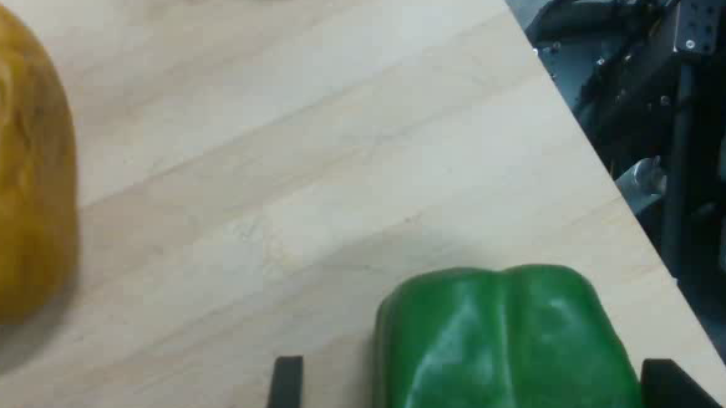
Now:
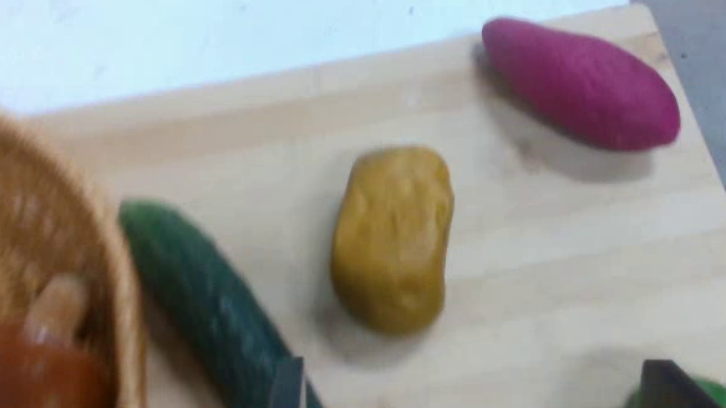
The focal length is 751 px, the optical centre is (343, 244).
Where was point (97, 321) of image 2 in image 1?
out of view
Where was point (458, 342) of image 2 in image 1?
[128, 294]
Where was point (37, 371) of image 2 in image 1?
out of view
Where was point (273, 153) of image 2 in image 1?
out of view
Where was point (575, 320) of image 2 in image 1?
[297, 213]
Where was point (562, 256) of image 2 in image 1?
[261, 121]
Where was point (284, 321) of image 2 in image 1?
out of view
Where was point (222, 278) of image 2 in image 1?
out of view
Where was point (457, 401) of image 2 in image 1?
[141, 385]
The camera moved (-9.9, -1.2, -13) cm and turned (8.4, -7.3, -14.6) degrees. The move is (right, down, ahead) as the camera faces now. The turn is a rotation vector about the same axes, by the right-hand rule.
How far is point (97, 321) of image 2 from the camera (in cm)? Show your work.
Same point in image 1: out of view, so can't triangulate
Depth: about 34.8 cm
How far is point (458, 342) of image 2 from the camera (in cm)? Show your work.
Same point in image 1: (128, 294)
Lens distortion: small
Without the rotation = (128, 294) rotated by (-8.4, 7.3, 14.6) degrees = (206, 359)
Shift in x = 206 - 458 = -252 px
Pixels from centre = 206 - 343 = -137 px
Depth = (focal length * move right - pixels from centre * move ahead) / shift = (751 * (-9.9) - (-137) * (-13)) / (-252) = (-7434.9 - 1781) / (-252) = -9215.9 / (-252) = 36.6 cm
